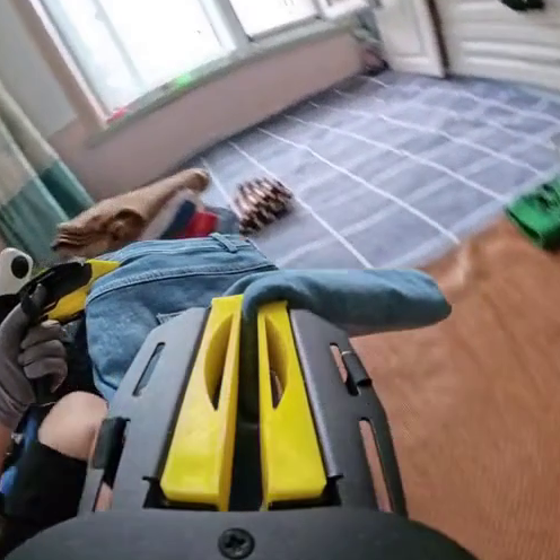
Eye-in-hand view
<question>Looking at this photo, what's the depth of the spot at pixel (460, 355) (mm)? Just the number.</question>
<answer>405</answer>
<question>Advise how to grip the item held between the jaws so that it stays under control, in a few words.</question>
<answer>Pinch the fabric firmly and lift slowly.</answer>
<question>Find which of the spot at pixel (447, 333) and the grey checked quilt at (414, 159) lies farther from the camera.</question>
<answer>grey checked quilt at (414, 159)</answer>
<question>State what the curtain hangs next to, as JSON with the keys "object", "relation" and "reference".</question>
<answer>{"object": "curtain", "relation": "next to", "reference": "window"}</answer>
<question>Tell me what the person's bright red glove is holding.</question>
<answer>The glove is grey rather than bright red, and it is holding a black and yellow gripper.</answer>
